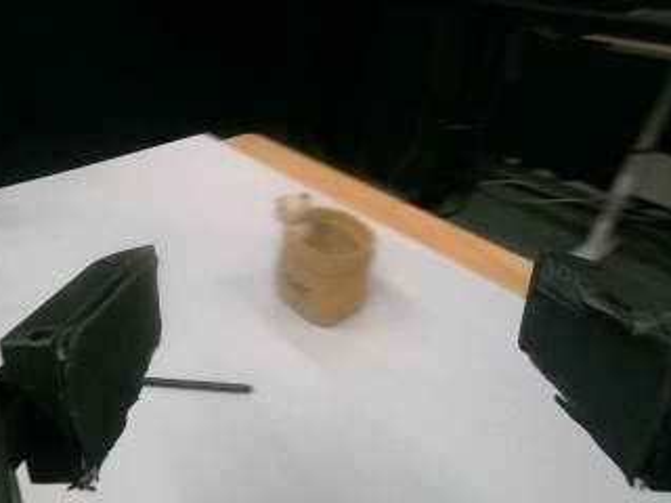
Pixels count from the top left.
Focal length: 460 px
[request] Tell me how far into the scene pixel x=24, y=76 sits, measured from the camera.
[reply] 907 millimeters
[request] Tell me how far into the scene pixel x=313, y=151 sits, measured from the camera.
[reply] 1735 millimeters
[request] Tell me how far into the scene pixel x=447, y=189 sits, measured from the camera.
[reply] 1925 millimeters
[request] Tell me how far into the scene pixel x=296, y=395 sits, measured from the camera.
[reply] 334 millimeters
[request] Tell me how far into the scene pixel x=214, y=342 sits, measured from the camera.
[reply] 367 millimeters
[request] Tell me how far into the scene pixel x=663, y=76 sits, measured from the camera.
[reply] 1700 millimeters
